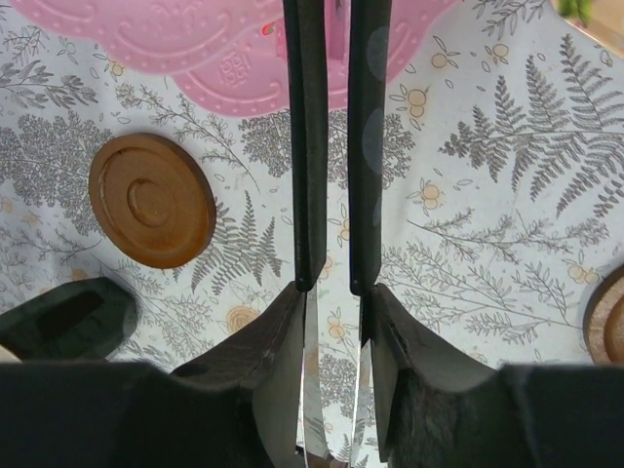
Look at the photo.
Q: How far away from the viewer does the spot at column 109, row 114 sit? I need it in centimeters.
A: Estimated at 33.4 centimeters.
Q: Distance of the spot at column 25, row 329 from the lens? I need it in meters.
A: 0.308 meters or so.
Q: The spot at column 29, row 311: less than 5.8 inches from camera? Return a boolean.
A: False
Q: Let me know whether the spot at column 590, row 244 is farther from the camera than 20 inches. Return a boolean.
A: False
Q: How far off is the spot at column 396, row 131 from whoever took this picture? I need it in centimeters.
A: Somewhere near 26.5 centimeters.
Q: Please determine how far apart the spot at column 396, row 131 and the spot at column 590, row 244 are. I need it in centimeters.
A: Looks like 14.0 centimeters.
